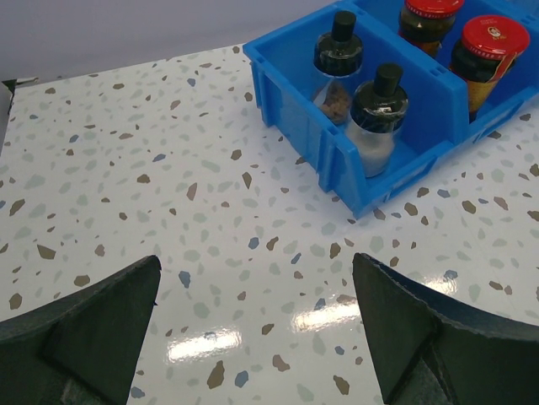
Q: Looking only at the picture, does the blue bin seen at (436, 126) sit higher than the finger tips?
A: Yes
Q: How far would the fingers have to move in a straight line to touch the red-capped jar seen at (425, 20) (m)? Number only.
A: 0.382
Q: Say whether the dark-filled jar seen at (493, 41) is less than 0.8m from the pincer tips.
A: Yes
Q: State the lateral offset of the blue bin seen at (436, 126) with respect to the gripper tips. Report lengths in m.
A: right: 0.201
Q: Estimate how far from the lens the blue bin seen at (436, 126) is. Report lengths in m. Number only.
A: 0.385
